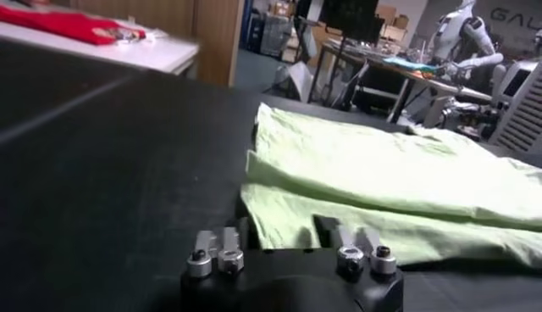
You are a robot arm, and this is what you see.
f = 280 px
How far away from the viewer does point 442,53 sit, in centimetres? 250.6 centimetres or so.
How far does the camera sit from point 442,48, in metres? Somewhere near 2.489 metres.
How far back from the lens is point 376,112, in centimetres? Somewhere near 385.1 centimetres.
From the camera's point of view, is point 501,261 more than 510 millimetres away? No
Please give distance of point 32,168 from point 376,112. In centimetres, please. Looks like 402.6 centimetres.
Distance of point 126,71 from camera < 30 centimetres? No
